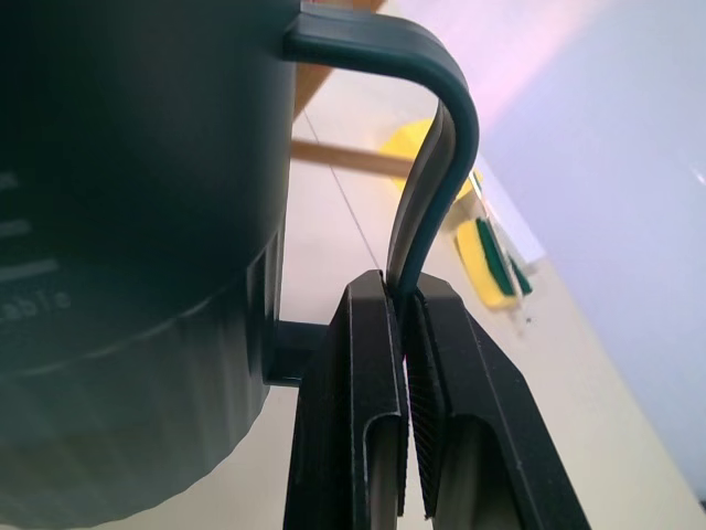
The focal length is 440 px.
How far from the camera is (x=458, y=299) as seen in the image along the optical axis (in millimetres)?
77

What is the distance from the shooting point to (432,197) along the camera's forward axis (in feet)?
0.230

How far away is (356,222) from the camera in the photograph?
1.316 feet

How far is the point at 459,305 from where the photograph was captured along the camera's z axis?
76 mm

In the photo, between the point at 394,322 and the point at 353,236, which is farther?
the point at 353,236

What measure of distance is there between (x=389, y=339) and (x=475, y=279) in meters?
0.398

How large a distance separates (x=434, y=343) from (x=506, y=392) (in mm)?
12

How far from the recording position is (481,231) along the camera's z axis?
1.507ft

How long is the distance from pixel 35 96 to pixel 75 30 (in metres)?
0.019

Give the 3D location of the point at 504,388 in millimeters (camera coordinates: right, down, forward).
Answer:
(23, 18, 63)

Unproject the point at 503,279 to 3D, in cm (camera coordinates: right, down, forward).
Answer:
(16.1, 1.6, 44.9)

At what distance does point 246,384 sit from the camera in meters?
0.097

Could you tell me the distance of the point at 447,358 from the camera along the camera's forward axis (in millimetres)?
65

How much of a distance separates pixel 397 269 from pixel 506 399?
2.9 centimetres

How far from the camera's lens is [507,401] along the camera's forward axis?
0.201 feet

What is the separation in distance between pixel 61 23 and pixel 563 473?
0.271 feet

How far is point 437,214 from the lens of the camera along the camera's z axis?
72 millimetres

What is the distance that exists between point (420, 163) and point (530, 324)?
0.461 m

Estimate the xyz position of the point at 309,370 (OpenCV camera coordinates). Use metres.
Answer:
(-0.006, 0.017, 0.068)
